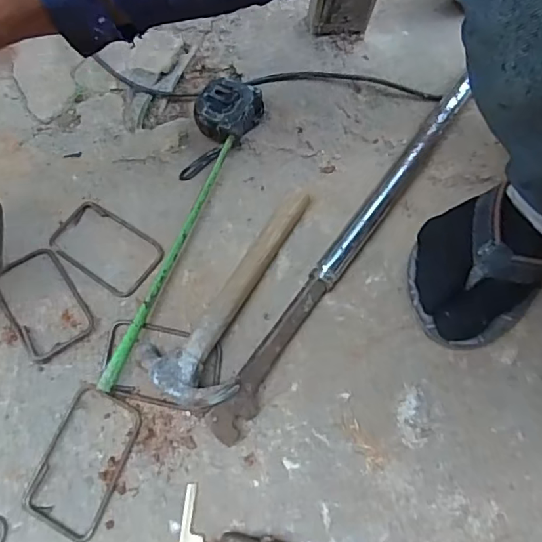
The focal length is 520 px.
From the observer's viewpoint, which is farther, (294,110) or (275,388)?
(294,110)

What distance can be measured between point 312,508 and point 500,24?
43.2cm

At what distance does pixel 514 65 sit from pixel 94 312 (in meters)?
0.453

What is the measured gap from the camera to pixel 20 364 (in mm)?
517

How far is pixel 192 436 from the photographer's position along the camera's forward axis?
0.526m

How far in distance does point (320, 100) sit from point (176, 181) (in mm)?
208

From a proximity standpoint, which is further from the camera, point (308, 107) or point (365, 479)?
point (308, 107)

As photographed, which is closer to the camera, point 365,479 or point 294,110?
point 365,479

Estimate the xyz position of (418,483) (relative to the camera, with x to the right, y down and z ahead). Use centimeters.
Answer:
(12.4, 17.8, 52.2)

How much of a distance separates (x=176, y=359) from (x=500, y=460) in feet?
0.997

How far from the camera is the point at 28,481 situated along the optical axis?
493mm

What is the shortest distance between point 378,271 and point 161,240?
0.235 meters

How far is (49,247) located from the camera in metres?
0.553

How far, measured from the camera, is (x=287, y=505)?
51.0cm

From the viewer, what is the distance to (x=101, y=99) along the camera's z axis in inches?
23.62

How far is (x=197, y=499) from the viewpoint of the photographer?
506mm

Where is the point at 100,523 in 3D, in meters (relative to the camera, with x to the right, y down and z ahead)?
(-0.156, 0.217, 0.493)

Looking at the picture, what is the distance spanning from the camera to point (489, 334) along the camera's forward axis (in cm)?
54.8

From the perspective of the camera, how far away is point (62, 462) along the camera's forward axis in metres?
0.504

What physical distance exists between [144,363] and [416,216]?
331 mm

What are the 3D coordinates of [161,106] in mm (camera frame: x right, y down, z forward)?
(-141, -211, 619)
